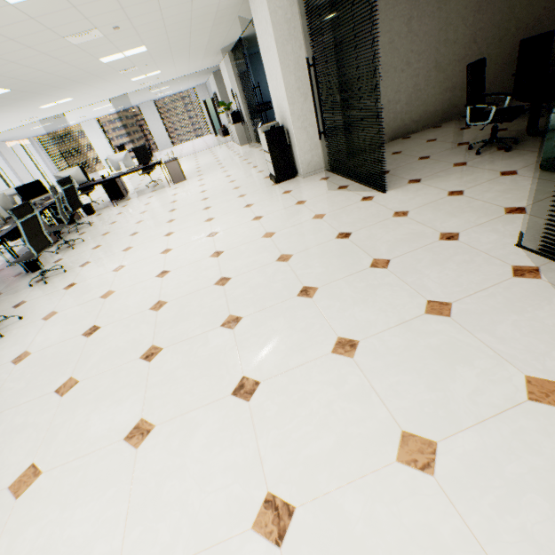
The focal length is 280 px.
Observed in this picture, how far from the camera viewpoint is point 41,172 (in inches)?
751

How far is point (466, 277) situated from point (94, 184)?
9.02m

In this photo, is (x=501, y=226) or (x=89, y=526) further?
(x=501, y=226)

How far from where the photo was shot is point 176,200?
22.9 feet

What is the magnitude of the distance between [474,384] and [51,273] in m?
6.13

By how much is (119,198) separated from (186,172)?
2.37 m

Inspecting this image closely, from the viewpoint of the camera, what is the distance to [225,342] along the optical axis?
237 cm

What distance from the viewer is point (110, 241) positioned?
5602 mm

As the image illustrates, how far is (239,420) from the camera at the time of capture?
1767 millimetres

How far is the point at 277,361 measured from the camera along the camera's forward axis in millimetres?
2065

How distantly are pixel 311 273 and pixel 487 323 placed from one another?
148 cm

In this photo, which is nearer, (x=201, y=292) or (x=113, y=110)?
(x=201, y=292)

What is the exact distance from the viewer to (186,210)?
5962 mm

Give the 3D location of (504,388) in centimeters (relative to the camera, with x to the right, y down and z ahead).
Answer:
(121, 59, 152)

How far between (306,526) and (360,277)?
1858mm

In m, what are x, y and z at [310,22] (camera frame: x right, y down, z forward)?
(0.50, -3.89, 4.35)

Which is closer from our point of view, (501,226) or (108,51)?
(501,226)

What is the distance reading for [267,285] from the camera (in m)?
2.90

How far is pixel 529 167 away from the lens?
353 cm

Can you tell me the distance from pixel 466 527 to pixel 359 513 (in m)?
0.41

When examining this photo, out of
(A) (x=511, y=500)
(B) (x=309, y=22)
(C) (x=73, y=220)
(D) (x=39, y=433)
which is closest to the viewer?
(A) (x=511, y=500)

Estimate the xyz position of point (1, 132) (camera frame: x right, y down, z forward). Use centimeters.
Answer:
(-1148, -601, 1176)

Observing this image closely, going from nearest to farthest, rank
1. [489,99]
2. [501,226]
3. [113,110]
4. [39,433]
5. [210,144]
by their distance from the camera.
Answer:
1. [39,433]
2. [501,226]
3. [489,99]
4. [210,144]
5. [113,110]
